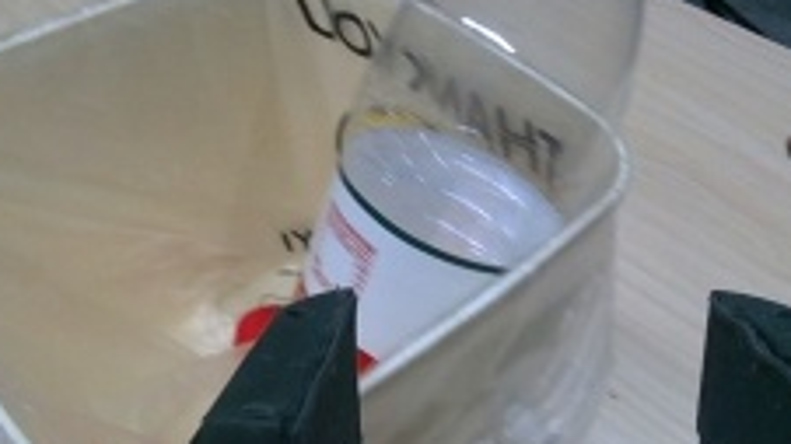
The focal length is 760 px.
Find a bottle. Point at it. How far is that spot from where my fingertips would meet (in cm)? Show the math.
Where the fingertips would meet: at (524, 340), depth ≈ 11.2 cm
Bottle: at (519, 8), depth ≈ 15.9 cm
Forward = object depth − fingertip depth = 15.9 − 11.2 = 4.7 cm
Right of the fingertips ≈ 0.3 cm
Down from the fingertips ≈ -6.7 cm
Straight-line distance = √(forward² + right² + down²) = √(4.7² + 0.3² + (-6.7)²) = 8.2 cm
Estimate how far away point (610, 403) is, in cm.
31.6
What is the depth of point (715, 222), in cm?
38.6
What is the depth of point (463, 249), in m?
0.177
